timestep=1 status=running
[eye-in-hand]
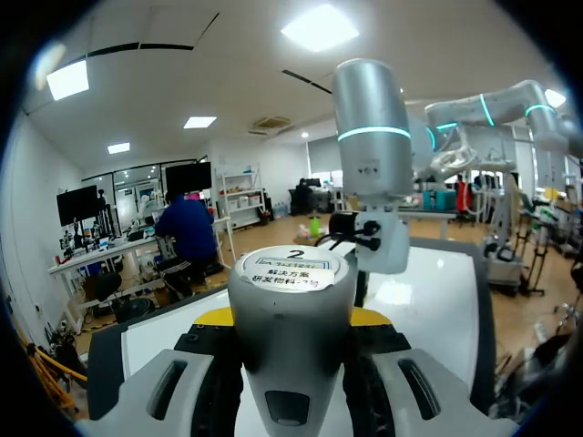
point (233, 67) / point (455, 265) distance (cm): 277
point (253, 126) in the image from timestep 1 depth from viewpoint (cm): 415
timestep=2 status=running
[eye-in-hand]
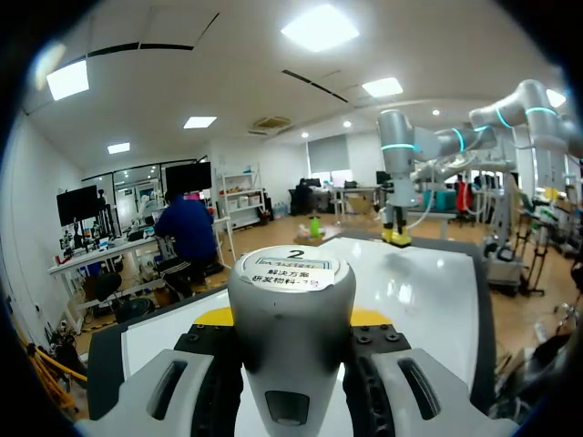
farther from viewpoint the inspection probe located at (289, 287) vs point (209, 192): point (209, 192)
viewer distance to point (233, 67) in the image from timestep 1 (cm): 172
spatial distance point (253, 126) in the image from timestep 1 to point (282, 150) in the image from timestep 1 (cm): 175
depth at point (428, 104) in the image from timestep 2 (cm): 259
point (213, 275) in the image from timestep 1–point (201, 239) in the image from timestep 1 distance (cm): 105
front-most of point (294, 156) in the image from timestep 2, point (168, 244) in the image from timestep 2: point (168, 244) in the image from timestep 2
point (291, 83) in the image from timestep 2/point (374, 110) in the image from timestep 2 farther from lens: point (374, 110) in the image from timestep 2
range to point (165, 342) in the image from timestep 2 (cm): 27
